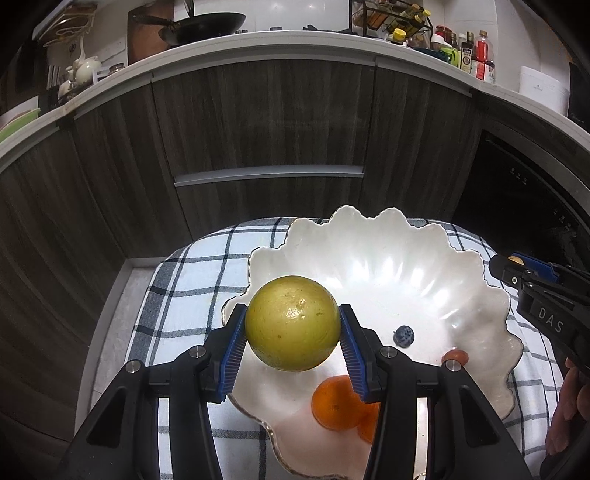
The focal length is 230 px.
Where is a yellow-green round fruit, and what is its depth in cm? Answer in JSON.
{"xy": [291, 322], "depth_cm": 8.7}
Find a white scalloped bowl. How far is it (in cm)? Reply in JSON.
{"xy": [398, 274], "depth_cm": 25.6}
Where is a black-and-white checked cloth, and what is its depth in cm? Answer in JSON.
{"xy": [191, 285], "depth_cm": 25.7}
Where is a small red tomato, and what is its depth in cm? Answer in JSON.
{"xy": [460, 355], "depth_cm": 16.5}
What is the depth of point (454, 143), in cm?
54.3
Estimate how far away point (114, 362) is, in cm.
56.8
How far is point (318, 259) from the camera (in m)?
0.251
